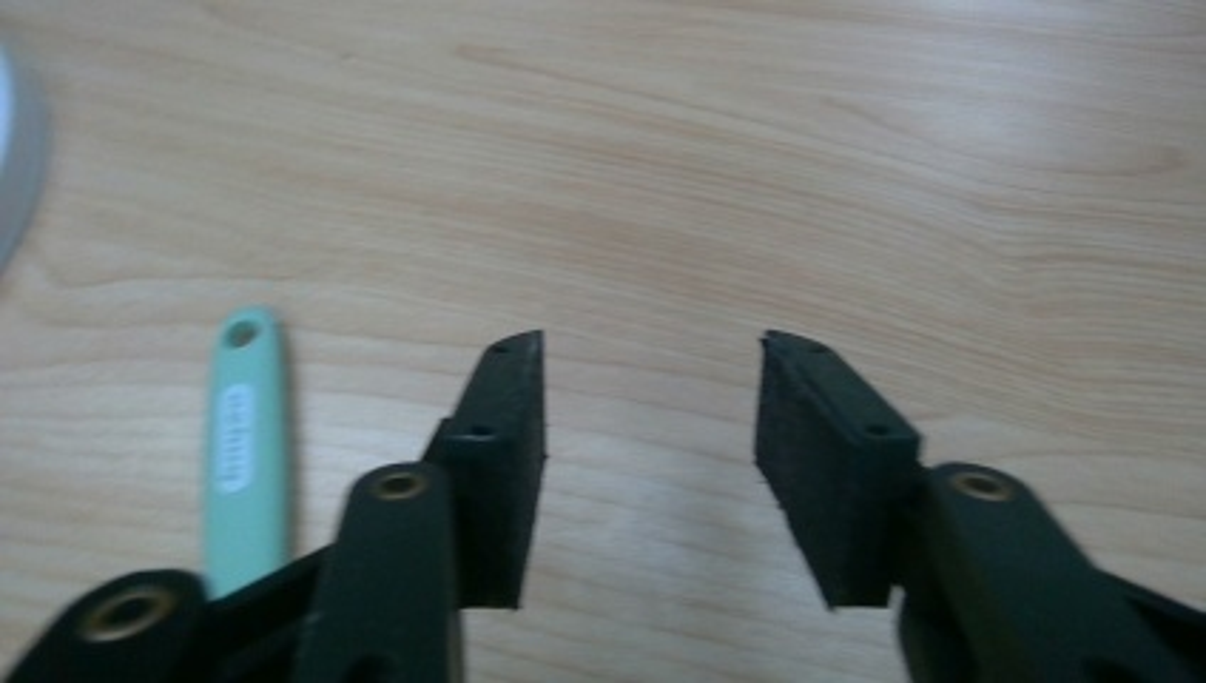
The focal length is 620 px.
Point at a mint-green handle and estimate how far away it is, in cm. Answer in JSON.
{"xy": [248, 533], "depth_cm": 12.2}
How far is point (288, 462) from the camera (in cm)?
13.2
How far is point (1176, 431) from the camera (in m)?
0.134
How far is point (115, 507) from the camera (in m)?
0.129
